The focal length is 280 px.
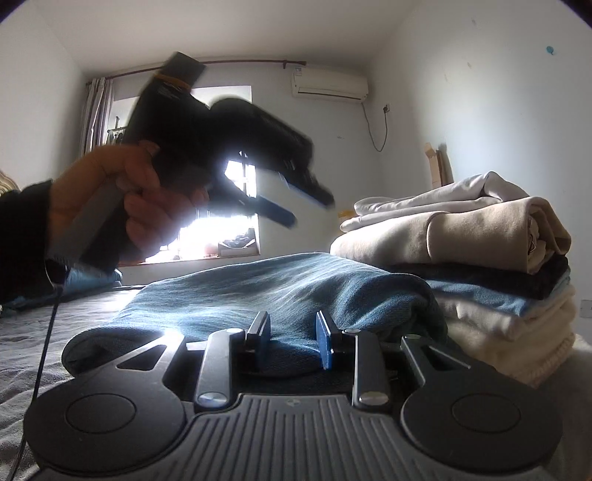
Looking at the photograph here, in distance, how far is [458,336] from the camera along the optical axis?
0.554ft

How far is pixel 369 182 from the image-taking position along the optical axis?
2.489 metres

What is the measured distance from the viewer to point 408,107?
192.8 cm

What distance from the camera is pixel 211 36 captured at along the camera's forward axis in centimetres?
183.3

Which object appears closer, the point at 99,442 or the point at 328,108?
the point at 99,442

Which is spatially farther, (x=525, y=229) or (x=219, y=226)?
(x=219, y=226)

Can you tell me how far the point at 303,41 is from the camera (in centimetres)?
206.6

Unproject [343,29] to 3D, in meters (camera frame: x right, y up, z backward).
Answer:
(0.449, 2.061, -1.876)

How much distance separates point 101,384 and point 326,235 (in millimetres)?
2383

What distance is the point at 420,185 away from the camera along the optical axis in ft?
6.459

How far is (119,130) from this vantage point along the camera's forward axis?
2.330 metres

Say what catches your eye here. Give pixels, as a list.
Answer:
- sunlit window (222, 237)
- folded blue denim garment (266, 292)

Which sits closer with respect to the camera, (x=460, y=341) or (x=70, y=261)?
(x=70, y=261)

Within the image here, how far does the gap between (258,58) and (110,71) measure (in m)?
1.565

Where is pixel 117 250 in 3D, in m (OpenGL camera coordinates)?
(-0.109, 0.002, -0.144)

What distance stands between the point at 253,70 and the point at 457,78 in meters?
1.920

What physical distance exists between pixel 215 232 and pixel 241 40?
2.037 m

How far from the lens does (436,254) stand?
0.645ft
